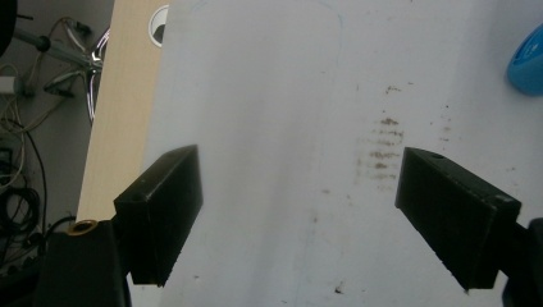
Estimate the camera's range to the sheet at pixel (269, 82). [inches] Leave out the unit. 11.9
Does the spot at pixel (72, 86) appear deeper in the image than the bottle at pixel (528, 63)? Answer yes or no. Yes.
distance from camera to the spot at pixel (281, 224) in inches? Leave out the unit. 11.6
